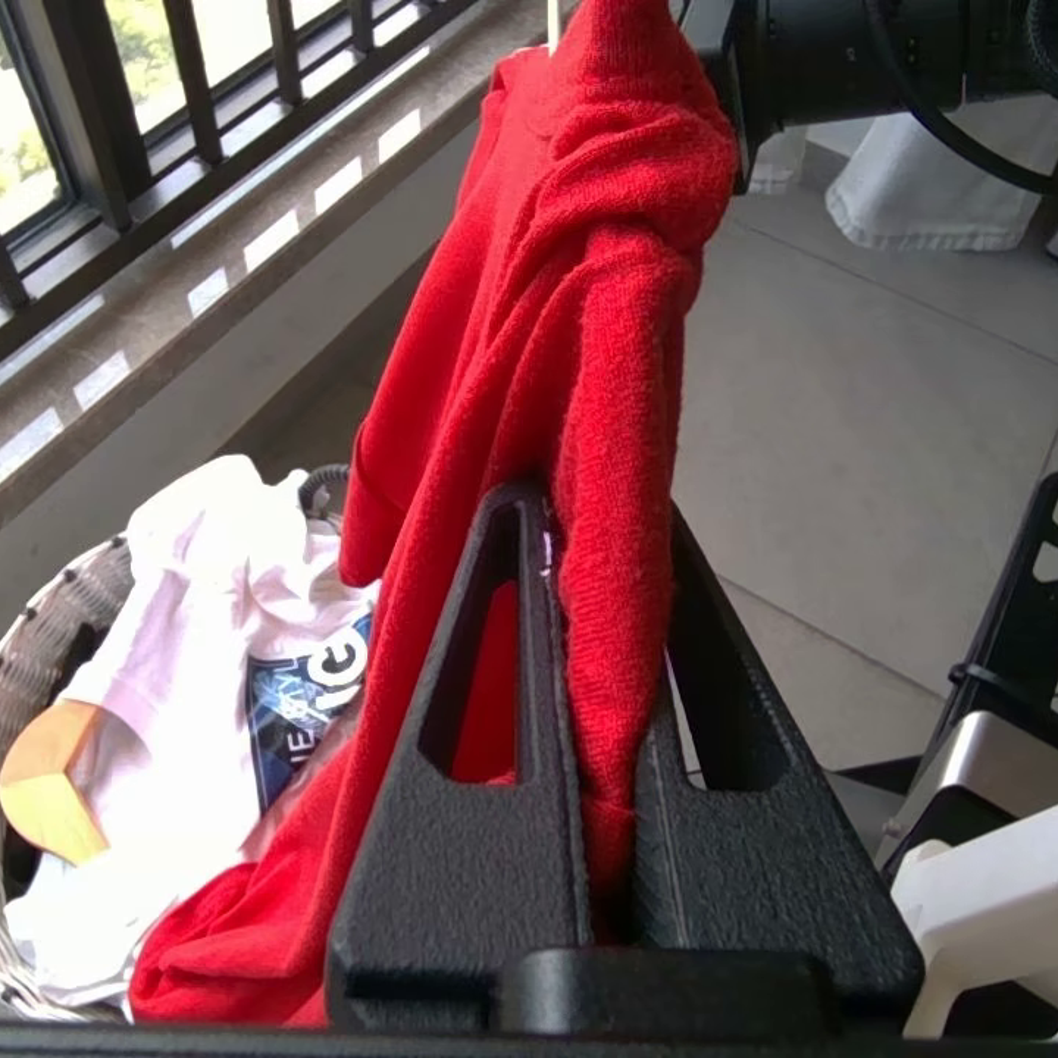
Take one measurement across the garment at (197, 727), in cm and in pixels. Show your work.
Physical size ≈ 37.7 cm
Opposite edges: (92, 1001), (297, 472)
Size in pixels = sqrt((297 - 92)^2 + (1001 - 472)^2) = 567 px
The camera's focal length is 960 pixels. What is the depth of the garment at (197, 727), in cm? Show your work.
Depth = focal length * physical size / size in pixels = 960 * 37.7 / 567 = 63.8 cm
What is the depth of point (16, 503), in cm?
84.7
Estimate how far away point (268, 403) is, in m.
1.153
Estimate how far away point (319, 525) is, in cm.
72.4
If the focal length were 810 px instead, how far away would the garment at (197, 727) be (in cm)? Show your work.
Depth = focal length * physical size / size in pixels = 810 * 37.7 / 567 = 53.9 cm
